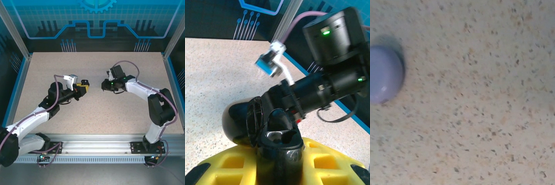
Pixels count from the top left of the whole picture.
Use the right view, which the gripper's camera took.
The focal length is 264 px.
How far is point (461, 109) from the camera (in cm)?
19.5
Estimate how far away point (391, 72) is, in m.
0.209
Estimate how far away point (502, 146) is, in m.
0.179
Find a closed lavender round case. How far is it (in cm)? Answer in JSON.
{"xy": [379, 72], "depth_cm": 21.1}
